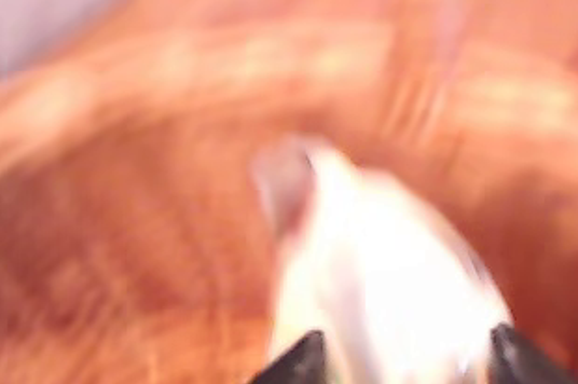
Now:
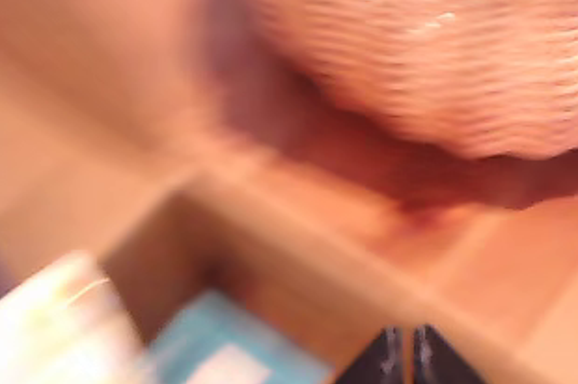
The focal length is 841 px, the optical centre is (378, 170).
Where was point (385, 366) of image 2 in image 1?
on the gripper
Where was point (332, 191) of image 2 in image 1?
out of view
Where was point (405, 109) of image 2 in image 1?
out of view
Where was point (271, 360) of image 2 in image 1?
out of view
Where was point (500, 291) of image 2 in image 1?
out of view
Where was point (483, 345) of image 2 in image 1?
out of view
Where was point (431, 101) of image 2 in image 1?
out of view
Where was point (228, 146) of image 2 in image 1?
out of view
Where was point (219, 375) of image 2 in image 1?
out of view
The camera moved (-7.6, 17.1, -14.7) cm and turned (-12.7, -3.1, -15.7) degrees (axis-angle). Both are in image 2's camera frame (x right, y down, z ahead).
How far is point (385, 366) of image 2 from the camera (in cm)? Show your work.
In image 1: it moves with the camera, so can't triangulate
Estimated depth ≈ 11.5 cm
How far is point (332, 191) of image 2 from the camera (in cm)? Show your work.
In image 1: out of view, so can't triangulate
Estimated depth ≈ 36.3 cm
